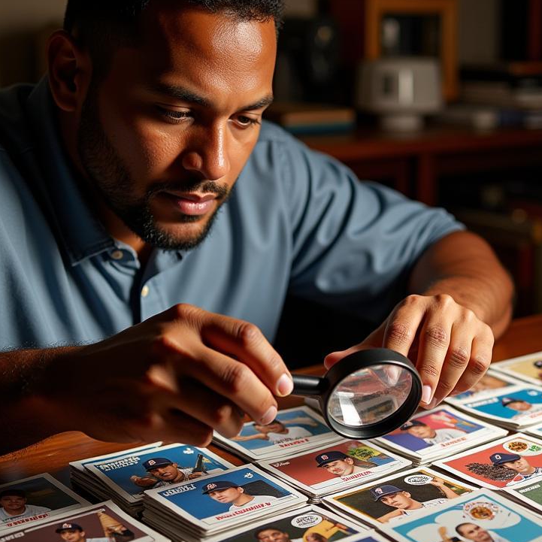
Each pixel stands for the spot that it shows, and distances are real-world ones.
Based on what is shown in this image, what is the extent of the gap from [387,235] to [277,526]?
3.10 feet

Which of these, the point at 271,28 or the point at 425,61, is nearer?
the point at 271,28

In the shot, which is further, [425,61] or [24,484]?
[425,61]

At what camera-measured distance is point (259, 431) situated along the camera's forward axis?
1.15 m

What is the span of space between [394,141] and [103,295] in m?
1.18

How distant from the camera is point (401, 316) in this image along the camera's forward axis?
3.88 ft

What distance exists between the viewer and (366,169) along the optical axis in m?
2.44

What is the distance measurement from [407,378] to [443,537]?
0.20 meters

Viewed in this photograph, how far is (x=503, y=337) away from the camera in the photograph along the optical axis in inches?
61.0

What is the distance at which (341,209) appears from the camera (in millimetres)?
1793

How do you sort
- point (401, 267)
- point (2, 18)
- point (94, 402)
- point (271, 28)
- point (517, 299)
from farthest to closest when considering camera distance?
point (517, 299), point (2, 18), point (401, 267), point (271, 28), point (94, 402)

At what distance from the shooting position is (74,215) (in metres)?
1.46

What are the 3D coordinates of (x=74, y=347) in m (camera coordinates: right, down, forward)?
(-0.21, 0.08, 1.02)

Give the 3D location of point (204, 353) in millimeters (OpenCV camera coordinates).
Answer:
(-64, 79, 912)

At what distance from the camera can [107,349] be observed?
37.7 inches

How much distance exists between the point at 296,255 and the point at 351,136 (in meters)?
0.83

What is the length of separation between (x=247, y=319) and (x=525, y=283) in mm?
1305

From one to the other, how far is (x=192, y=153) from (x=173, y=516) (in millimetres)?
575

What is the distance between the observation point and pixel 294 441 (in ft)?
3.67

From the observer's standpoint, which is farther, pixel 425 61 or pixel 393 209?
pixel 425 61

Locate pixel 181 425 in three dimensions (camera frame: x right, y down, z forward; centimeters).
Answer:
(-9, 15, 94)

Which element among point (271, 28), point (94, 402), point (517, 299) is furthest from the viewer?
point (517, 299)

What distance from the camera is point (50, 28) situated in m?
2.34
